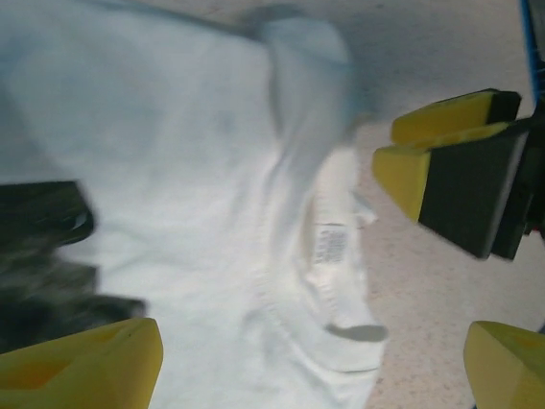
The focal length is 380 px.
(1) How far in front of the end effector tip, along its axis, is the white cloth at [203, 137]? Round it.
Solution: About 0.12 m
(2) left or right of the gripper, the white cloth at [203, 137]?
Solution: Left
